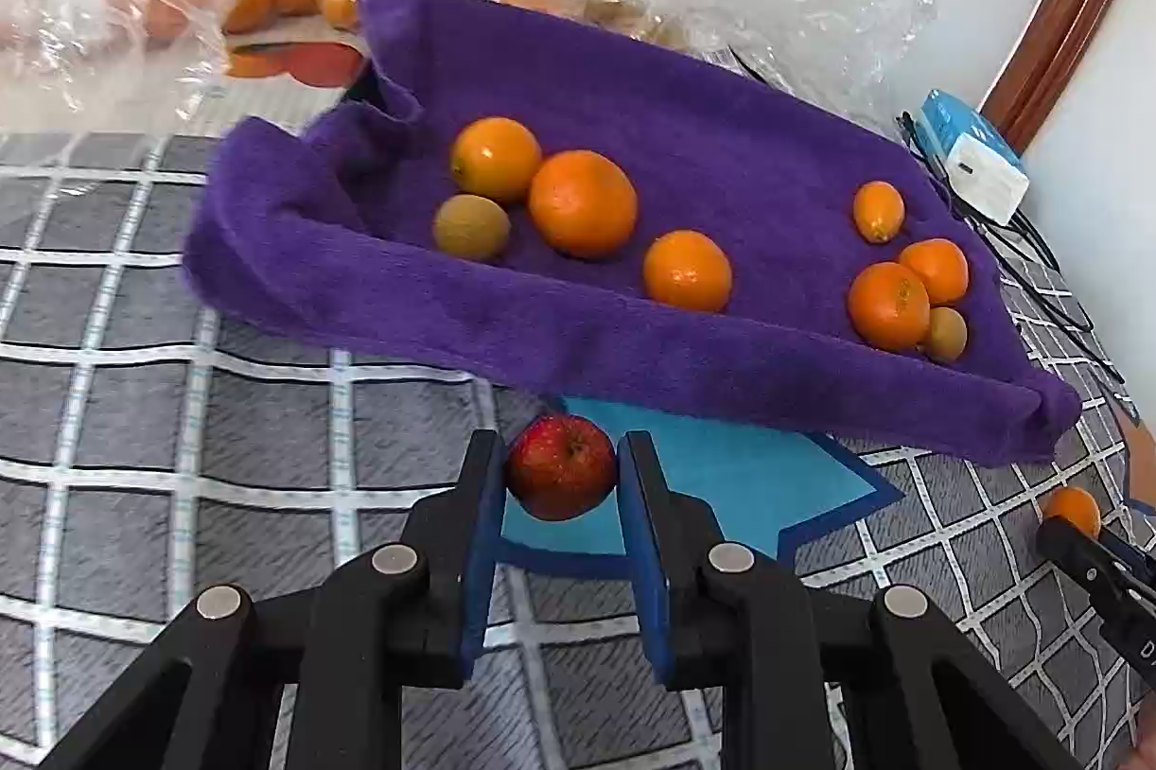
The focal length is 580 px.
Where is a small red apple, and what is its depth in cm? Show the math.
Location: (560, 464)
Endpoints: (517, 502), (604, 433)
Span in pixels = sqrt((604 - 517)**2 + (502 - 433)**2) = 111 px
True span ~ 2.2 cm
Distance = focal length * true span / span in pixels = 580 * 2.2 / 111 = 11.5 cm
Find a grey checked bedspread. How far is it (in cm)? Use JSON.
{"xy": [95, 400], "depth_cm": 12.3}
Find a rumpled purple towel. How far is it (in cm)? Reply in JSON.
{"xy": [663, 333], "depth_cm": 16.3}
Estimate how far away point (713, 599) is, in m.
0.072
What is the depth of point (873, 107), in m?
0.416
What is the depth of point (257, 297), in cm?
15.2
